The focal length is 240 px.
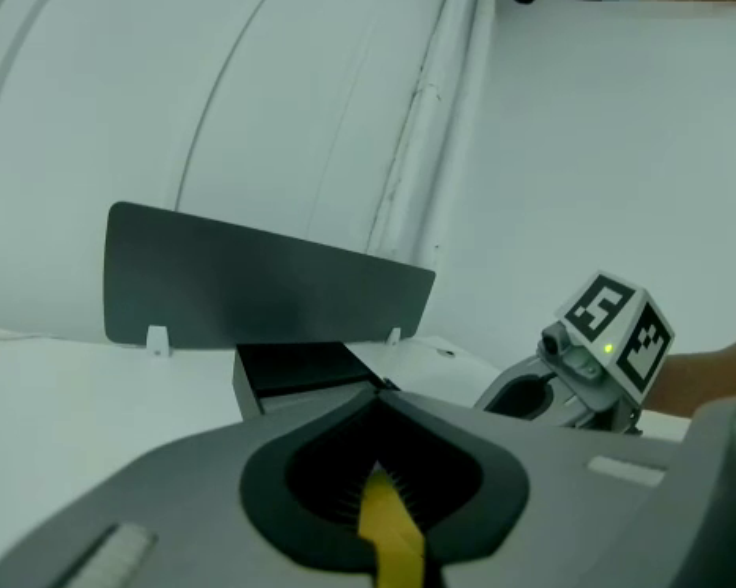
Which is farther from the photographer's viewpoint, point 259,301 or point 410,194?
point 410,194

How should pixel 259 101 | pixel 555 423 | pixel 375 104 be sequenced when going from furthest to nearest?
pixel 375 104
pixel 259 101
pixel 555 423

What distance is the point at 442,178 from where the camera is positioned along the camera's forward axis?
0.751 metres

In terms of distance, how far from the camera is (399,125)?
62.4cm

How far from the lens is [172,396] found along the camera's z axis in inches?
11.12

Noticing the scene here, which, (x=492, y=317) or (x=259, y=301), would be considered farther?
(x=492, y=317)

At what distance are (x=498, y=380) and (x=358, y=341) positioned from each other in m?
0.460

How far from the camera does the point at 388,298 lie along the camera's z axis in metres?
0.658

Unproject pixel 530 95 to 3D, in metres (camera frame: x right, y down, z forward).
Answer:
(0.667, -0.803, 0.661)

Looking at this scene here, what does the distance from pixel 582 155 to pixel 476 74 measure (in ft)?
1.683

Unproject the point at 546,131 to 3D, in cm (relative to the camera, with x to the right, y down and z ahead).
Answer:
(67.1, -59.9, 64.2)

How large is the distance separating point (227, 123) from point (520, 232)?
0.913 meters

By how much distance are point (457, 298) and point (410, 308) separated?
0.266 m

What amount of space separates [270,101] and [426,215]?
0.592m

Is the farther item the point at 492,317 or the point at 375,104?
the point at 492,317

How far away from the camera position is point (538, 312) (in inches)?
27.47

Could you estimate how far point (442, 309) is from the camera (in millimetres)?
933

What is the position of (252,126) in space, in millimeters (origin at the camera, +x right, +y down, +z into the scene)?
(-249, -352, 409)

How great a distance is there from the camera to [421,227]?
81.7 centimetres

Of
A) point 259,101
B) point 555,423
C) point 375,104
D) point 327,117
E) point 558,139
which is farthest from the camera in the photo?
point 558,139

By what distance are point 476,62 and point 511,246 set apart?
78.0 cm

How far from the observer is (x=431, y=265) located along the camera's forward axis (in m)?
0.788

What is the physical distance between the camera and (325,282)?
0.514m
